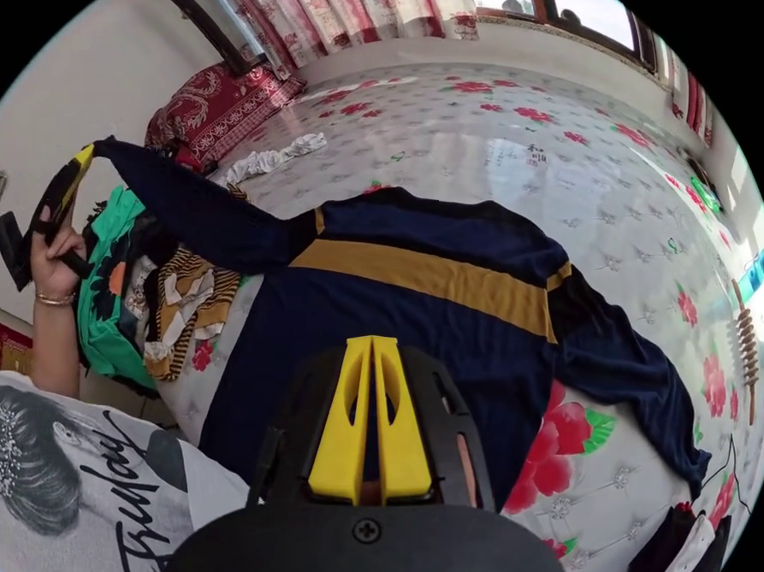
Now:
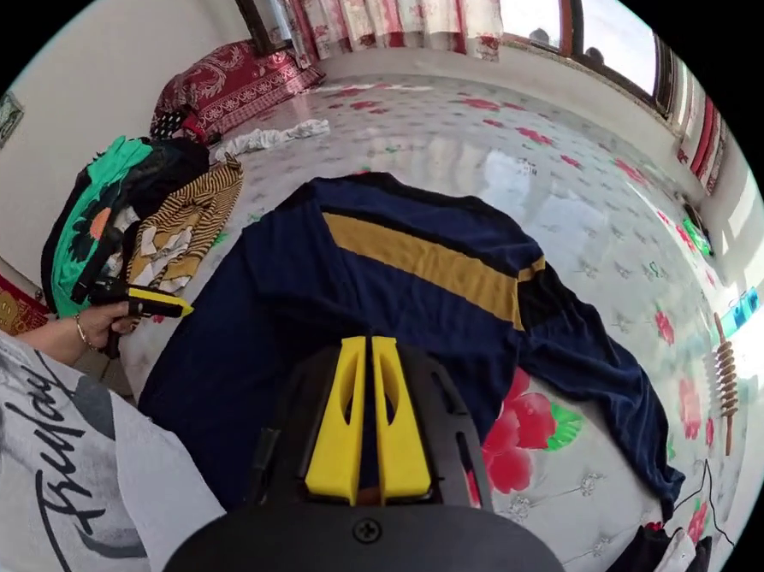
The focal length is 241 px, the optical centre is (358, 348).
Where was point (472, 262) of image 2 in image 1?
[501, 276]
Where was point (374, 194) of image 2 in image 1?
[391, 213]
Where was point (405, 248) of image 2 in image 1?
[433, 271]
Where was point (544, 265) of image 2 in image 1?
[570, 270]
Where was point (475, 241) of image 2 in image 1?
[500, 253]
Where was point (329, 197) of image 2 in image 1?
[346, 222]
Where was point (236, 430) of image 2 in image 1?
hidden
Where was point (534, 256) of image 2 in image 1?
[559, 262]
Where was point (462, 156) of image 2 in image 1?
[468, 154]
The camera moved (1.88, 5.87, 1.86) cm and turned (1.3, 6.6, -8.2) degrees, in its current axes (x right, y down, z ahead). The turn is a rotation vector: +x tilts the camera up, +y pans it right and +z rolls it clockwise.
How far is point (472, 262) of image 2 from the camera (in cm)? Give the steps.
In image 1: (501, 276)
Lens distortion: too large to triangulate
Estimated depth ≈ 32.8 cm
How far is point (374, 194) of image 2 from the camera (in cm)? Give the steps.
In image 1: (391, 213)
Lens distortion: too large to triangulate
Estimated depth ≈ 41.8 cm
